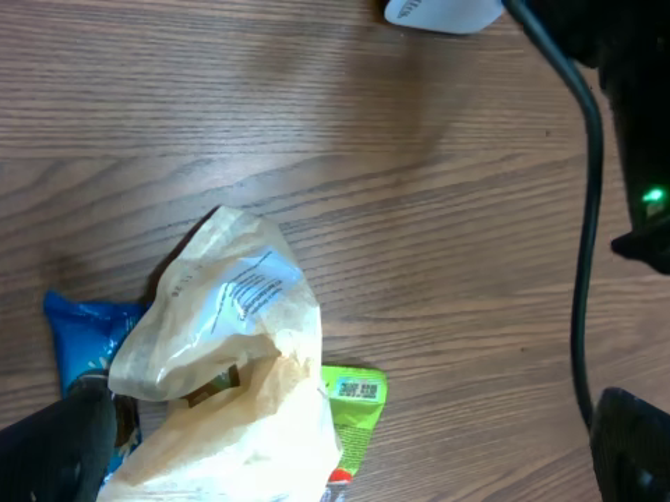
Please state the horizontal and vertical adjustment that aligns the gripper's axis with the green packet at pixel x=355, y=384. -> right 0.7 centimetres, down 16.1 centimetres
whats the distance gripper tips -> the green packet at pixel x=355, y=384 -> approx 24.6 centimetres
